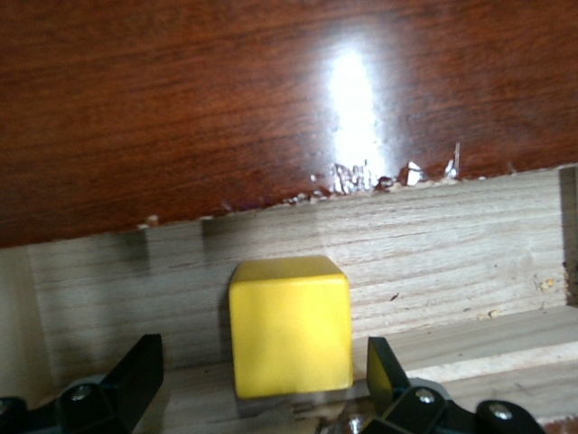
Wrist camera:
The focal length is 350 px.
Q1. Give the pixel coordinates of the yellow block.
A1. <290, 325>

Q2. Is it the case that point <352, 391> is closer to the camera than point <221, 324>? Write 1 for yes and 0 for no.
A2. 1

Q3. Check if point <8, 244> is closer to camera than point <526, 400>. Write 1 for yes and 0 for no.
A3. 1

